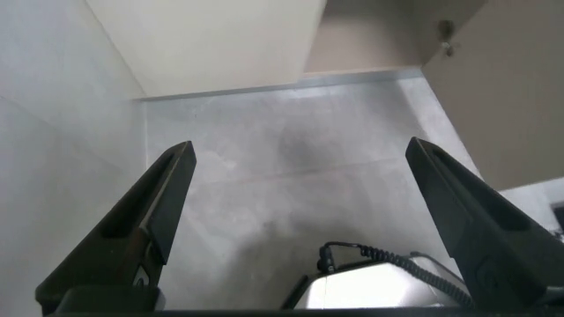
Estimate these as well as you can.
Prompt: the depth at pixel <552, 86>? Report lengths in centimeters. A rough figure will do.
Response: 51 centimeters.

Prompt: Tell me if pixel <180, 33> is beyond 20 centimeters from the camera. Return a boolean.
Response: True

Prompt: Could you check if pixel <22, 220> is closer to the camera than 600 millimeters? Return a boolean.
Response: True

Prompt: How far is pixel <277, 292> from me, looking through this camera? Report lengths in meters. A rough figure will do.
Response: Pixel <277, 292> sits about 0.70 meters away.

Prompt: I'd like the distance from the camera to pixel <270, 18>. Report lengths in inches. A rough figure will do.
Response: 20 inches.

